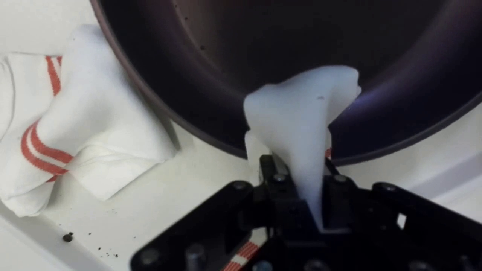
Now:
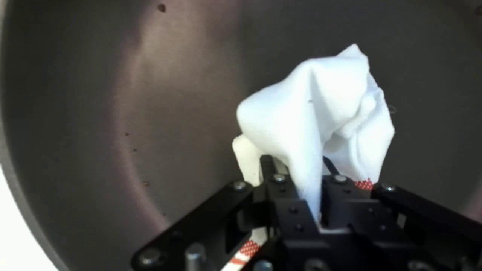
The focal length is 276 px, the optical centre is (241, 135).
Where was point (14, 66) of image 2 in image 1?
out of view
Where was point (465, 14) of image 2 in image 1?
out of view
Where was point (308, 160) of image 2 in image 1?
moved
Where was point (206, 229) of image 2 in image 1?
on the gripper
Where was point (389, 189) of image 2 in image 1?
on the gripper
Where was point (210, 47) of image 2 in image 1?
out of view
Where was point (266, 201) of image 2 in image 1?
on the gripper
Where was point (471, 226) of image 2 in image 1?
on the gripper
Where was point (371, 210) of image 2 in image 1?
on the gripper
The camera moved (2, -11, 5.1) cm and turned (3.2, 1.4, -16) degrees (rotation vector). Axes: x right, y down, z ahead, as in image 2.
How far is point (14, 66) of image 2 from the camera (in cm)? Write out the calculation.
Match in image 1: out of view, so can't triangulate
Depth by eye ≈ 13.8 cm
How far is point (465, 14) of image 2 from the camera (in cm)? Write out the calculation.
Match in image 1: out of view, so can't triangulate
Depth by eye ≈ 14.4 cm
